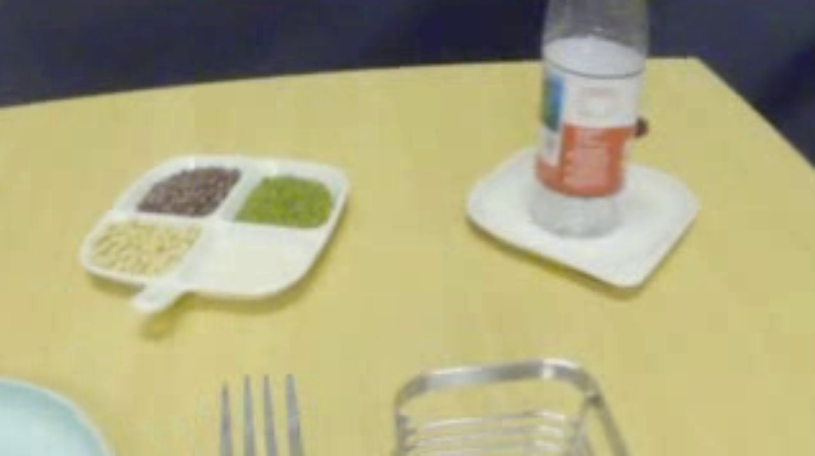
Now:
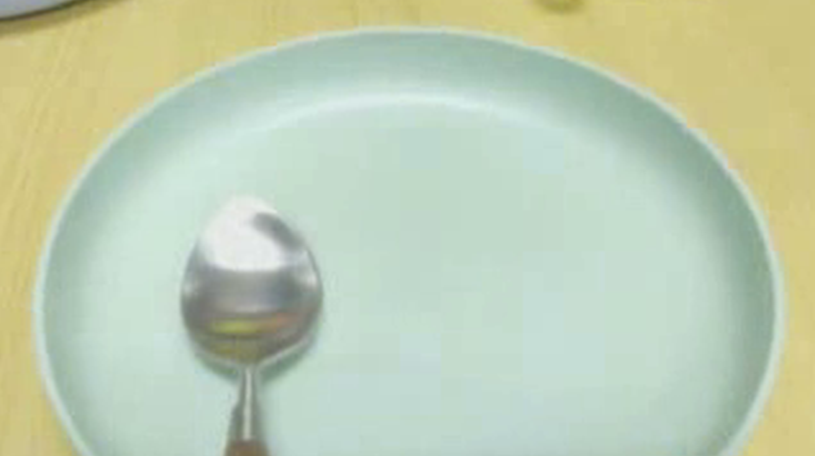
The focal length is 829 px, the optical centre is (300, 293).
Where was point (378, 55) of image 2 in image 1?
out of view
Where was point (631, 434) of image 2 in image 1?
out of view
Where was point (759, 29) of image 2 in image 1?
[325, 336]
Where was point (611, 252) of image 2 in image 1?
out of view
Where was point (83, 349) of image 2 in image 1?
out of view
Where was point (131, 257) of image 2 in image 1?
out of view
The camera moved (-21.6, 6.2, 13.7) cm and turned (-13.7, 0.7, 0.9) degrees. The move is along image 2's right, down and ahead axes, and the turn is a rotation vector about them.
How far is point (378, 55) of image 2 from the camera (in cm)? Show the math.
Match in image 1: out of view, so can't triangulate
Depth ≈ 29.3 cm
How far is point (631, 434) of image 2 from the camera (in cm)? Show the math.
Match in image 1: out of view, so can't triangulate
Depth ≈ 20.1 cm
